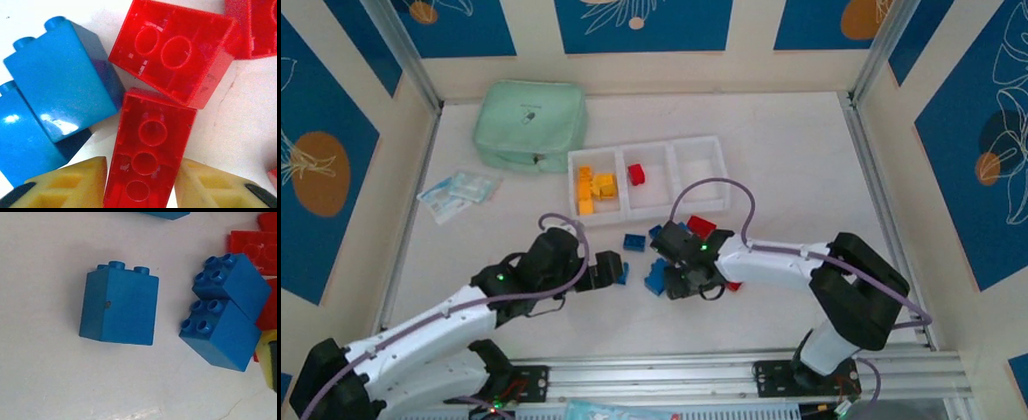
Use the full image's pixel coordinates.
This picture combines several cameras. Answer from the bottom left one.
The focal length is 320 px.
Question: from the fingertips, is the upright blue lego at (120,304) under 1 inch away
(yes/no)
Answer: no

